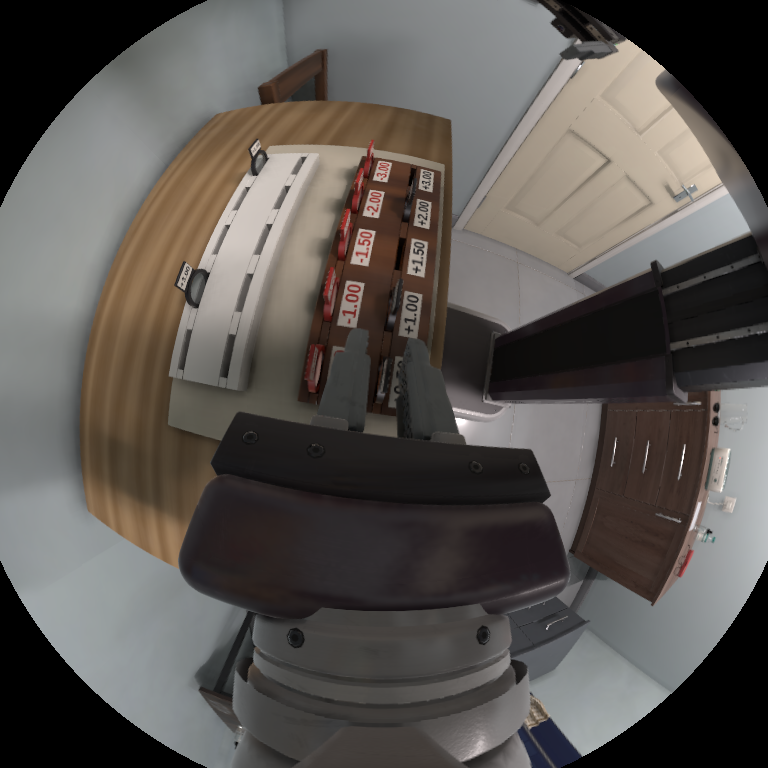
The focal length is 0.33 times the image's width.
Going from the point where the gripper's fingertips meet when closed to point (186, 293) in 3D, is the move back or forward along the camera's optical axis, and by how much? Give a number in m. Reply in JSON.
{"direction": "forward", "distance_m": 0.019}

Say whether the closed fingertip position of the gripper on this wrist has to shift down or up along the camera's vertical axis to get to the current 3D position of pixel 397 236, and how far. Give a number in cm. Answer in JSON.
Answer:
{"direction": "up", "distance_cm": 12.4}

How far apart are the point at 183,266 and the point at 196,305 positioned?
4.4 cm

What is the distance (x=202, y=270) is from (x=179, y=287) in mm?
36

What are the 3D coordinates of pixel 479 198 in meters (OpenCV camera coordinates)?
(0.439, -0.852, 0.896)

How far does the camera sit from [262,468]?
2.07 inches

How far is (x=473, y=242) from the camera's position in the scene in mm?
1174

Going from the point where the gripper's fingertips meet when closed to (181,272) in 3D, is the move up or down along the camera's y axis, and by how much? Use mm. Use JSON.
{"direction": "up", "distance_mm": 77}

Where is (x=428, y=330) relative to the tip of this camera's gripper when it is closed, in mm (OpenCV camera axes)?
(38, -28, 62)

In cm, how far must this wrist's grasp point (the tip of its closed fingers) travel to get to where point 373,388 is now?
5.8

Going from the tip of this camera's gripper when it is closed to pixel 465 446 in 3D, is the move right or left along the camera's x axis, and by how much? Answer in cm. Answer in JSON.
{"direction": "right", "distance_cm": 2.4}

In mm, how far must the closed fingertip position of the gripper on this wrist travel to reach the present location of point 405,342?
64

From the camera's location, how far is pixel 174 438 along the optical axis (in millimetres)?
204

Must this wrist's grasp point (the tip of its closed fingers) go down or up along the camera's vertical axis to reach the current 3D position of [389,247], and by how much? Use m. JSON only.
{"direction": "up", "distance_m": 0.110}

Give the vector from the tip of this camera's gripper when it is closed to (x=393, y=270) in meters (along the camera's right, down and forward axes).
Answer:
(0.008, -0.085, 0.062)

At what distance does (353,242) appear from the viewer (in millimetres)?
212

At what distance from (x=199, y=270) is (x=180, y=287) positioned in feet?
0.099

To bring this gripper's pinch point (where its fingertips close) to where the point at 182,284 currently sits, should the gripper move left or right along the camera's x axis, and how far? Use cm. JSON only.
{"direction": "left", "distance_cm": 17.5}

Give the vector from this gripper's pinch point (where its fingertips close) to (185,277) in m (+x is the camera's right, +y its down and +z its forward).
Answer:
(-0.174, -0.075, 0.009)

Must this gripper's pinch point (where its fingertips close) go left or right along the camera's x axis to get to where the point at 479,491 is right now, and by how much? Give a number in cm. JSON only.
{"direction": "right", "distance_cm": 2.5}
